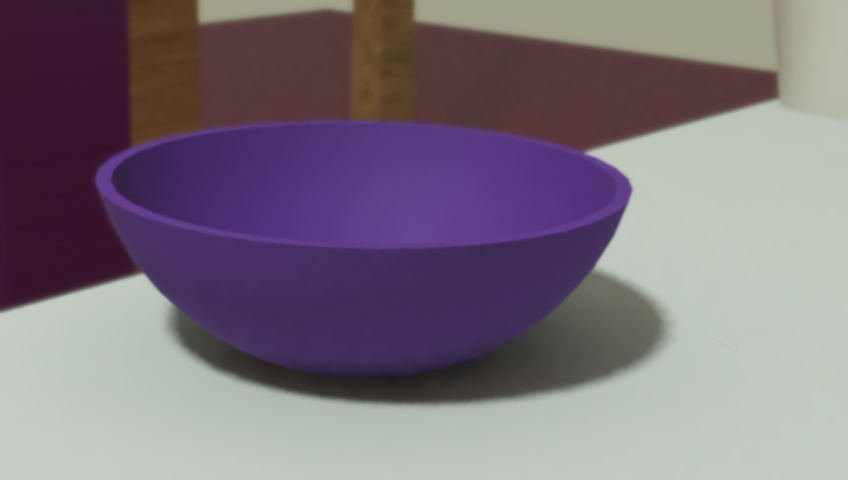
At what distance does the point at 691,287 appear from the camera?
35.3cm

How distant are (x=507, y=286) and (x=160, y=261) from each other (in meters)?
0.063

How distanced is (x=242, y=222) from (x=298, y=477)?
10.3 cm

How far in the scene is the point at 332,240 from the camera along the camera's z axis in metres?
0.344

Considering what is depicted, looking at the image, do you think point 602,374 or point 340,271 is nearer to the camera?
point 340,271

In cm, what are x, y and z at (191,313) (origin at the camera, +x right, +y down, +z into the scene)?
(-4.4, 1.4, 28.0)

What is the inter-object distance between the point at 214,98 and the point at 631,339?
14.102 feet

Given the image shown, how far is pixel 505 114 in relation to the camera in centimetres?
443.0

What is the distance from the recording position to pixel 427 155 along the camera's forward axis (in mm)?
350

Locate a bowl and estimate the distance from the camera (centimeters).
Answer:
[363,202], 34.9 centimeters

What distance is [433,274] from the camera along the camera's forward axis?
10.09 inches

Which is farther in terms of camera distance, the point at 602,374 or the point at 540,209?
the point at 540,209

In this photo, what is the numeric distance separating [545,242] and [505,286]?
0.035ft

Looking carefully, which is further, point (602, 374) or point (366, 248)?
point (602, 374)

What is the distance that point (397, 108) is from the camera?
2.830m

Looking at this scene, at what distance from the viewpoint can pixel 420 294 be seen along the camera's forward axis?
0.259m

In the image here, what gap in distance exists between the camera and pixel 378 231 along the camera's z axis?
1.136ft

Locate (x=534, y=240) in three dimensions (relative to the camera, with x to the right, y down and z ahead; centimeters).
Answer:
(1.9, 0.0, 26.2)
